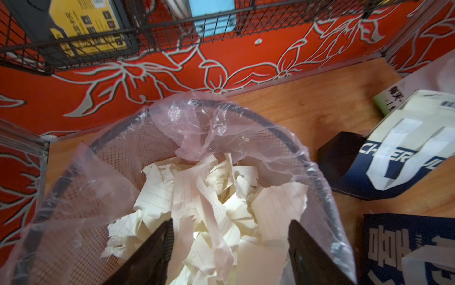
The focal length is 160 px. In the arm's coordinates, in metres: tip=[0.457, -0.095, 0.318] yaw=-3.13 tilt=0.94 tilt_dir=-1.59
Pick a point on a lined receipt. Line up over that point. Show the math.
Lined receipt: pixel (278, 205)
Where the gripper would land: (227, 226)
Error right in the picture ≈ 0.052 m
Error up in the picture ≈ 0.018 m
Picture right, in the arm's axes = (cos(yaw), sin(yaw)) = (cos(-3.13), sin(-3.13)) = (-1.000, -0.012)
Picture up, in the arm's axes = (-sin(yaw), cos(yaw)) = (0.012, -1.000)
Move = error right * picture right + error up * picture up = 0.052 * (-1.000, -0.012) + 0.018 * (0.012, -1.000) = (-0.052, -0.019) m
Target = tip + move = (0.457, -0.095) + (-0.052, -0.019) = (0.405, -0.114) m
Length of the move = sqrt((-0.052)^2 + (-0.019)^2) = 0.055 m
Lined up before the move (within 0.02 m)? 0.055 >= 0.02, so no
